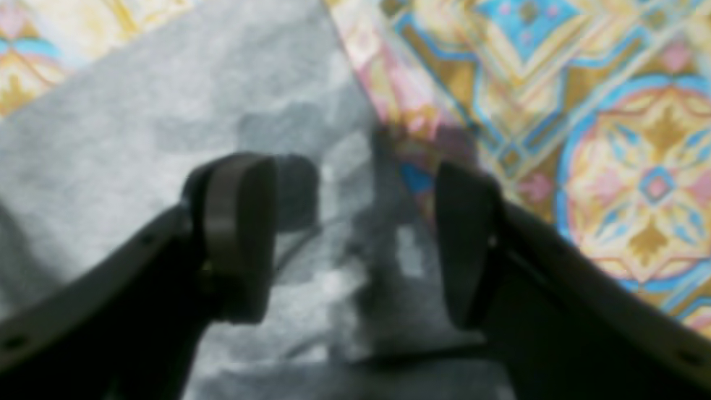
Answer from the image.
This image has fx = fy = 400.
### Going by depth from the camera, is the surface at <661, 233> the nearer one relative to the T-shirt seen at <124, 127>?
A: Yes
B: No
B

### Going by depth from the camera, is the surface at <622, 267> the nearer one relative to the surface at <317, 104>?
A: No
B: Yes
A

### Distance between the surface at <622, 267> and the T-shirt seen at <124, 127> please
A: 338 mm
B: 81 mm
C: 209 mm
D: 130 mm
C

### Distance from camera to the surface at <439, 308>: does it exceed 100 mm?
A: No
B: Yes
B

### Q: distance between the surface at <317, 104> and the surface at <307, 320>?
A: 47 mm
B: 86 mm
B

